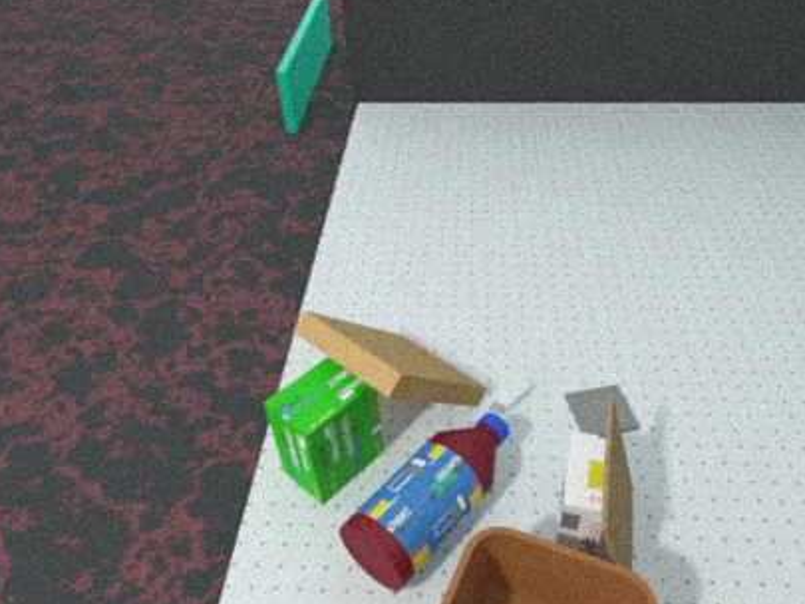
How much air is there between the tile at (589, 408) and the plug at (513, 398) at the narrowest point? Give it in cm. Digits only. 3.3
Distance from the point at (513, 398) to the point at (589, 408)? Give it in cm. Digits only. 7.5
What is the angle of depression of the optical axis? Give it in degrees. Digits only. 41
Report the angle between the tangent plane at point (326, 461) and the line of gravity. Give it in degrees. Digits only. 0
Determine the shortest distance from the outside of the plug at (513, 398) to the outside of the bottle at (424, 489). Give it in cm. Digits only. 3.8
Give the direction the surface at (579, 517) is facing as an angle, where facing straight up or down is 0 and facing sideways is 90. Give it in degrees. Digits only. 89
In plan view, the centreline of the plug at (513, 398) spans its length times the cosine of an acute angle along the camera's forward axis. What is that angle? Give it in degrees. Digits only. 48
